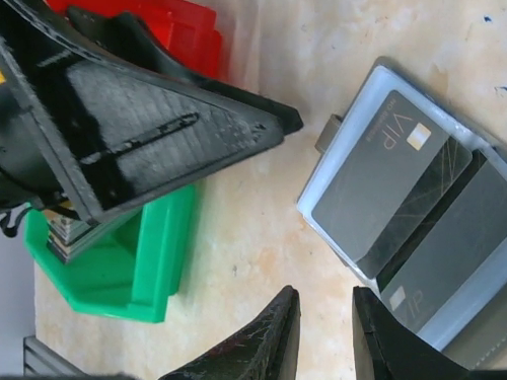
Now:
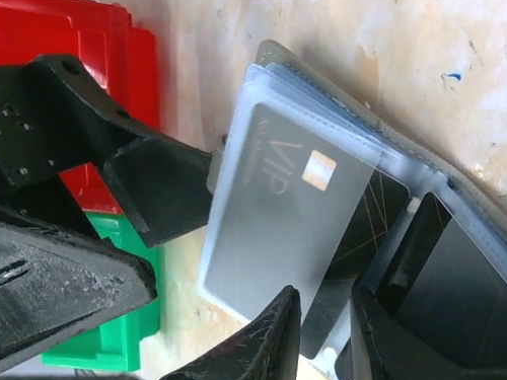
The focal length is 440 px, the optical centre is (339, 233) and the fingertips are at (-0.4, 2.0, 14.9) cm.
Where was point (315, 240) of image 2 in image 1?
[398, 185]
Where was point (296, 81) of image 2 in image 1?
[404, 81]
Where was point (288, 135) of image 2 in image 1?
[406, 111]
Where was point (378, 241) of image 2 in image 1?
[444, 188]
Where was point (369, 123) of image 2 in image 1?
[448, 111]
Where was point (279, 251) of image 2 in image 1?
[375, 189]
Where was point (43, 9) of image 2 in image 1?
[149, 1]
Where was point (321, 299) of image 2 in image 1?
[392, 228]
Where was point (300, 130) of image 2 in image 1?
[415, 109]
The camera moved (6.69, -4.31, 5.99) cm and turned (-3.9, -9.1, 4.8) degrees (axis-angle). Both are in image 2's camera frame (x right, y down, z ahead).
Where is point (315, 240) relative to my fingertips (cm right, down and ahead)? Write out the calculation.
Same point in image 1: (398, 185)
Lens distortion: small
With the camera's turn undone = (398, 185) rotated by (3.9, 9.1, -4.8) degrees = (466, 144)
Disparity in x = 466 - 315 = 151 px
Pixels from centre = 466 - 339 = 127 px
Depth = (focal length * move right - pixels from centre * move ahead) / disparity = (440 * 6.69 - 127 * 5.99) / 151 = (2943.6 - 760.73) / 151 = 2182.87 / 151 = 14.5 cm
Right of the camera = (x - centre x) * depth / focal length = (315 - 339) * 14.5 / 440 = -0.8 cm
Down from the camera = (y - centre y) * depth / focal length = (240 - 233) * 14.5 / 440 = 0.2 cm
Offset = (right, down, depth) - fingertips = (-0.8, 0.2, 14.5) - (-0.4, 2.0, 14.9) = (-0.4, -1.8, -0.4) cm
Would closing now pinch that exact spot? maybe
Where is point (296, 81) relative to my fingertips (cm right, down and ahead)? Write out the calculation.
Same point in image 1: (404, 81)
Lens distortion: small
With the camera's turn undone = (404, 81) rotated by (3.9, 9.1, -4.8) degrees = (465, 32)
Disparity in x = 465 - 296 = 169 px
Pixels from centre = 465 - 339 = 126 px
Depth = (focal length * move right - pixels from centre * move ahead) / disparity = (440 * 6.69 - 126 * 5.99) / 169 = (2943.6 - 754.74) / 169 = 2188.86 / 169 = 13.0 cm
Right of the camera = (x - centre x) * depth / focal length = (296 - 339) * 13.0 / 440 = -1.3 cm
Down from the camera = (y - centre y) * depth / focal length = (81 - 233) * 13.0 / 440 = -4.5 cm
Offset = (right, down, depth) - fingertips = (-1.3, -4.5, 13.0) - (-0.4, 2.0, 14.9) = (-0.9, -6.5, -1.9) cm
Would closing now pinch that exact spot? no
